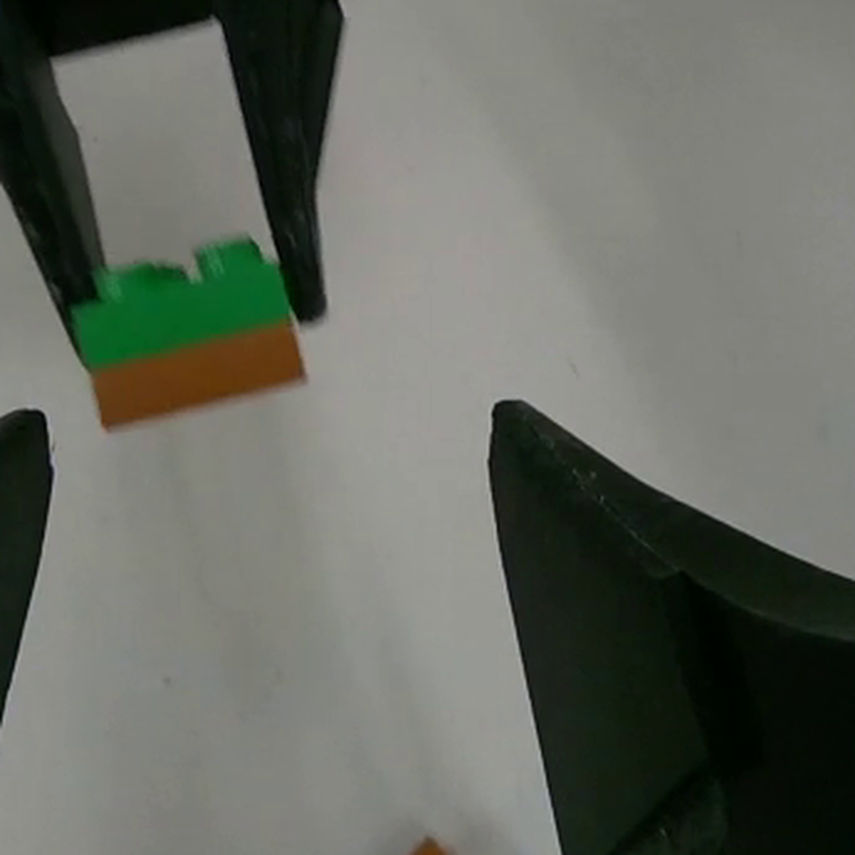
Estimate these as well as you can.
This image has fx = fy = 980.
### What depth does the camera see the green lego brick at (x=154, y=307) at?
Around 5.8 inches

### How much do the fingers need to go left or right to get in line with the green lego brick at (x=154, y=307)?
Left: 0.7 inches

